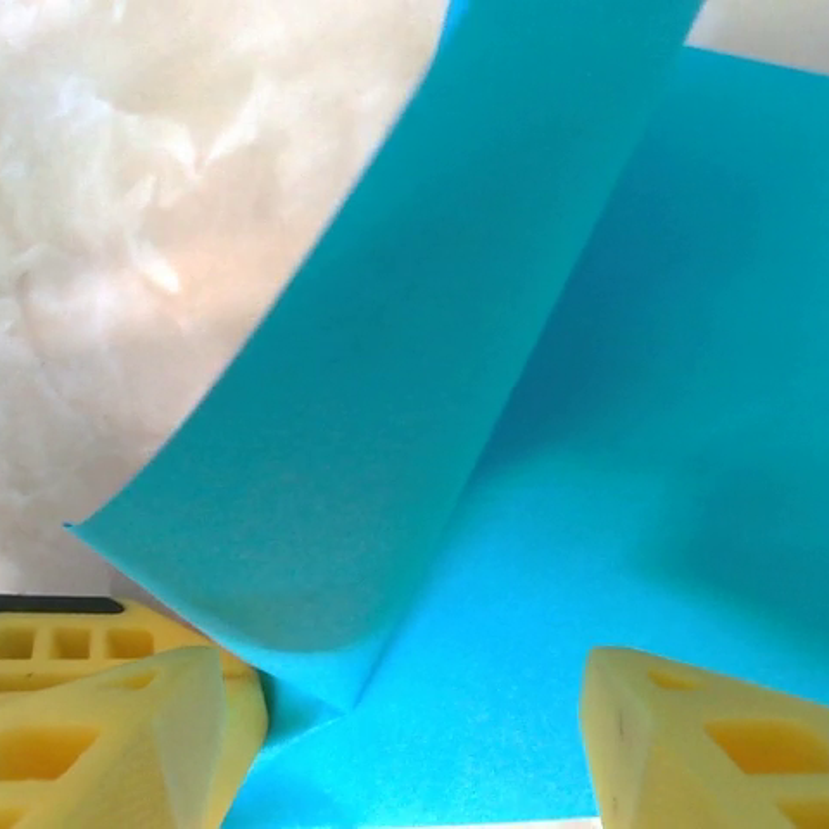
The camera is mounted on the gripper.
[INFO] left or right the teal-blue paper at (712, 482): Right.
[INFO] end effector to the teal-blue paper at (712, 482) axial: 0.8 inches.
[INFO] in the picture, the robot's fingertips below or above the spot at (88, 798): Above.
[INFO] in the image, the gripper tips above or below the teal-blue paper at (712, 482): Below.
